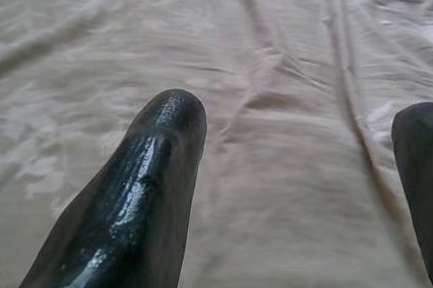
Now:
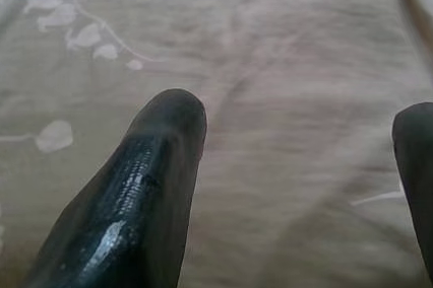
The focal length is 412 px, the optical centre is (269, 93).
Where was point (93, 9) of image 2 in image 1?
[82, 177]
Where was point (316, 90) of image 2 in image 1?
[288, 267]
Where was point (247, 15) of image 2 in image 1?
[226, 188]
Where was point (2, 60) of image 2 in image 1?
out of view
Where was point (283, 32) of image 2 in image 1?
[258, 206]
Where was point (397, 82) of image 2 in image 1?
[366, 260]
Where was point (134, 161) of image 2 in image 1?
on the gripper
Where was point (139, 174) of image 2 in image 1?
on the gripper
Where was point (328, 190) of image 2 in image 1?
out of view
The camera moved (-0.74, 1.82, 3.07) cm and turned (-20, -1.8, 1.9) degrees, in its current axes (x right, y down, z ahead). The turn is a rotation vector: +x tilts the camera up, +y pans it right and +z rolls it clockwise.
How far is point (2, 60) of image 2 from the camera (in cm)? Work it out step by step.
Match in image 1: out of view, so can't triangulate
Estimated depth ≈ 27.7 cm
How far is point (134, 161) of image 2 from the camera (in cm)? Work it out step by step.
Match in image 1: it moves with the camera, so can't triangulate
Estimated depth ≈ 6.7 cm
